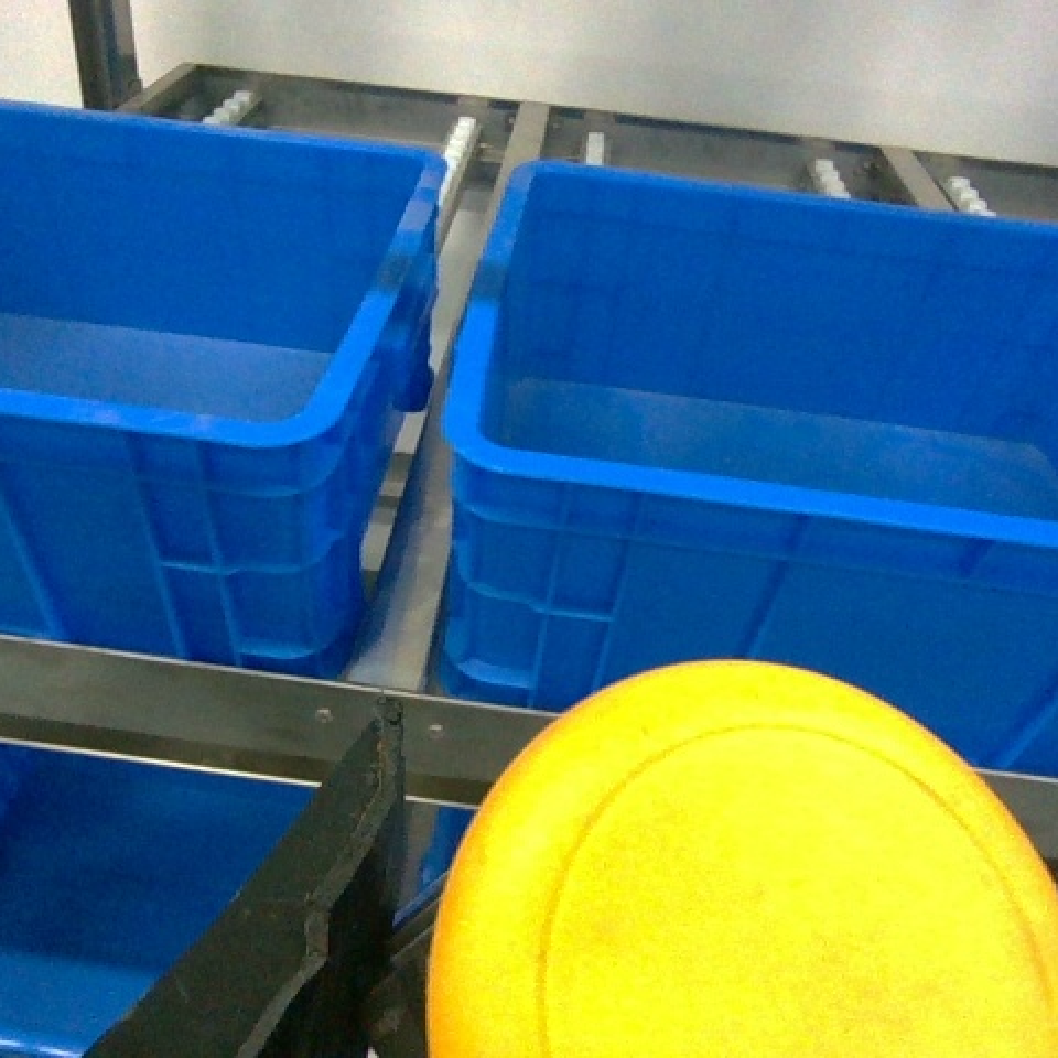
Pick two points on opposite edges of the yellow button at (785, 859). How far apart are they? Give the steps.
Actual size ≈ 4.5 cm
Opposite edges: (457, 859), (1039, 859)
Apparent size = 1039 − 457 = 582 px
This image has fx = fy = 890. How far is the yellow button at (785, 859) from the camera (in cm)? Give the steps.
Distance = focal length × actual size ÷ apparent size = 890 × 4.5 ÷ 582 = 6.9 cm
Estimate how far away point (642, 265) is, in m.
0.593
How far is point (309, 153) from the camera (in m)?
0.566
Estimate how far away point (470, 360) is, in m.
0.383
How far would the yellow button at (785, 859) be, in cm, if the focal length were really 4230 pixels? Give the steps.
Distance = focal length × actual size ÷ apparent size = 4230 × 4.5 ÷ 582 = 32.7 cm
